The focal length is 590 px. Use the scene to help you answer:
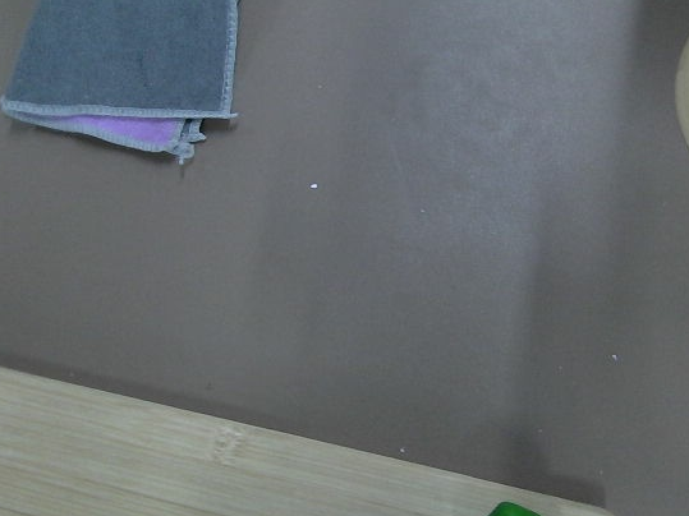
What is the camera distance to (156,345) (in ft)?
1.060

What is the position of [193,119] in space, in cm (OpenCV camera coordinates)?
(-8.6, -7.9, 34.2)

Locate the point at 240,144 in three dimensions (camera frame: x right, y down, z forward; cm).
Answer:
(-5.9, -6.5, 34.3)

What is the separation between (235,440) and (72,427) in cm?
8.4

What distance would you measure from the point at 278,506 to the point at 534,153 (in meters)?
0.227

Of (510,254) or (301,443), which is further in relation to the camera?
(510,254)

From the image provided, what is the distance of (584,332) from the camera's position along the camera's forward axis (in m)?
0.299

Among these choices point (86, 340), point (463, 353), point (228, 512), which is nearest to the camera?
point (228, 512)

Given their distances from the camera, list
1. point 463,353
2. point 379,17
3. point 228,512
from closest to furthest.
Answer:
point 228,512, point 463,353, point 379,17

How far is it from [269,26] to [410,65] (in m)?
0.089

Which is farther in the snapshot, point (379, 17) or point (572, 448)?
point (379, 17)

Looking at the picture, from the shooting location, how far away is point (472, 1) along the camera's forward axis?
1.139 ft

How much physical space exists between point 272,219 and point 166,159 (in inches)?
2.88

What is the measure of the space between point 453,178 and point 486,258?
49 mm

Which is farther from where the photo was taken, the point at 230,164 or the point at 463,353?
the point at 230,164

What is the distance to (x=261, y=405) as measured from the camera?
310mm

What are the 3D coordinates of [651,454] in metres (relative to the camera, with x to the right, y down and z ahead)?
(0.151, 0.097, 0.283)

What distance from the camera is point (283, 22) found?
0.357m

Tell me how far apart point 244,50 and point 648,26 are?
233 mm

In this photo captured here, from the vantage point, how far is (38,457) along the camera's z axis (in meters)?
0.300

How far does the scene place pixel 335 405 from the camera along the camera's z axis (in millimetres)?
305

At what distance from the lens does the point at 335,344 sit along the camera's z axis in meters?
0.313

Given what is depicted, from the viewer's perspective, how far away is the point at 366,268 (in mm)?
319
